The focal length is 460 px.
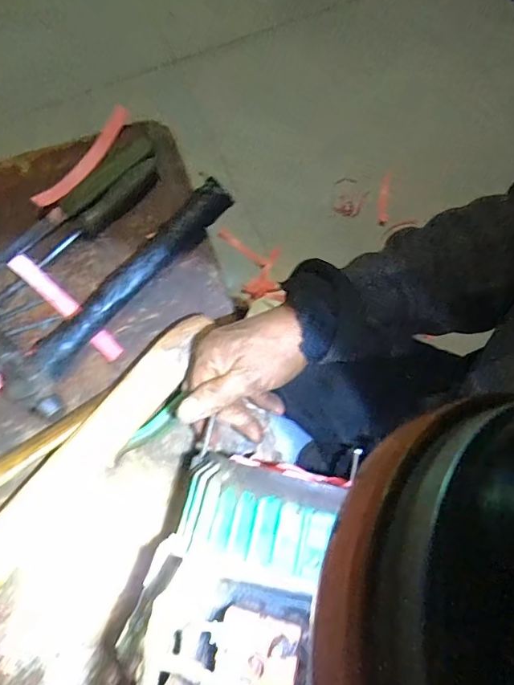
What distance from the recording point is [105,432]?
0.45 m

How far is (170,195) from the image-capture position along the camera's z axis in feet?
1.68

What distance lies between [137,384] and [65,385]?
3.16 inches

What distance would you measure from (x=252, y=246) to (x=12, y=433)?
0.80 m

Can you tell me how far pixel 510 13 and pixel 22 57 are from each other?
3.951 feet

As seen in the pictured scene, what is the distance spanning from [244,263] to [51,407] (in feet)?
2.55

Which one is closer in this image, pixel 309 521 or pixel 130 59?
pixel 309 521

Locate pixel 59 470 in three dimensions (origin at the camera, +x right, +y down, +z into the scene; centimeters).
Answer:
(-18.9, 12.2, 44.6)

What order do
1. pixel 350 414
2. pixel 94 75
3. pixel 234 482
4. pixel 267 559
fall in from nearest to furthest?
1. pixel 267 559
2. pixel 234 482
3. pixel 350 414
4. pixel 94 75

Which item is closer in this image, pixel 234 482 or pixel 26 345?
pixel 234 482

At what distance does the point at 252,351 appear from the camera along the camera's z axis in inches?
14.01

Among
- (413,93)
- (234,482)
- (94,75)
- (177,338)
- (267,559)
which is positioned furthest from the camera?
(94,75)

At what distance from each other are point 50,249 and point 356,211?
2.757 feet

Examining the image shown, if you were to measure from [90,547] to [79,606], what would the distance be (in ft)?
0.16

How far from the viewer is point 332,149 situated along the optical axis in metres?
1.10

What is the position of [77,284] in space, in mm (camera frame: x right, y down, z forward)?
(-191, -62, 489)

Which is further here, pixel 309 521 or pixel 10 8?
pixel 10 8

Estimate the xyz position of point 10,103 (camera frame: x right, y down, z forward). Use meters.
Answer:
(-0.726, -0.705, 1.340)

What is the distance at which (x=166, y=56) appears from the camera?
3.753ft

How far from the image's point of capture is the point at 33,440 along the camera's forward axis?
17.32 inches

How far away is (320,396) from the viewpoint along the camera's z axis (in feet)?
2.01

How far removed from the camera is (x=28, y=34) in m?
1.17

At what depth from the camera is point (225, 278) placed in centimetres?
112.6
